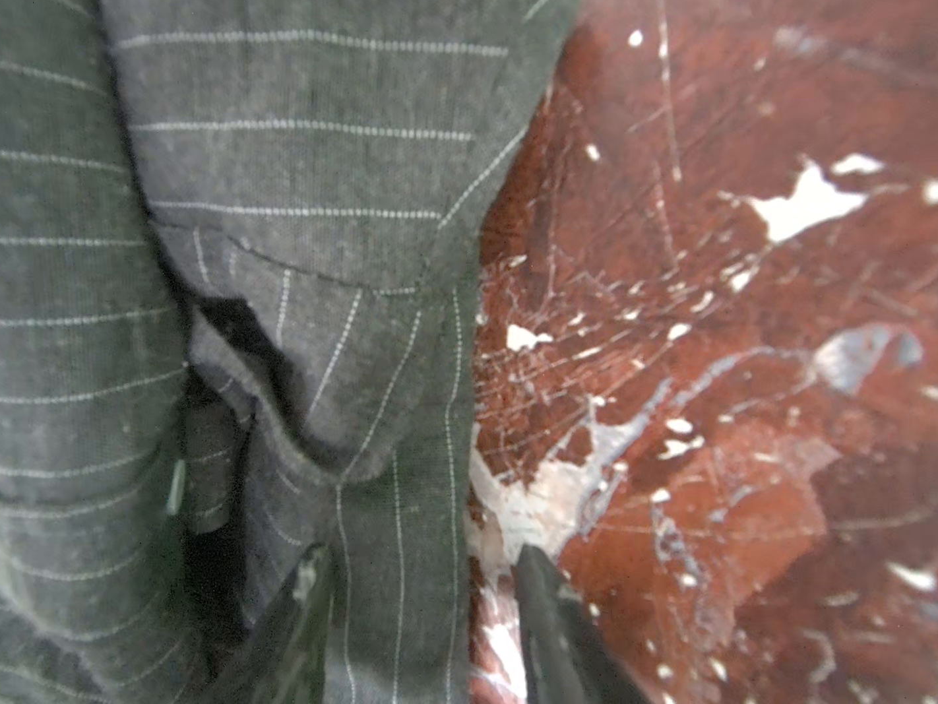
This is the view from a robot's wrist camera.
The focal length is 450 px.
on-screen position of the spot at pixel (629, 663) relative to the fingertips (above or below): Below
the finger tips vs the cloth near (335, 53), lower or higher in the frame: Lower
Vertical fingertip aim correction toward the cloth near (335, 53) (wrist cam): Up
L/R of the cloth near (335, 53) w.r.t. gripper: Left
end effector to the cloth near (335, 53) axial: 0.012 meters
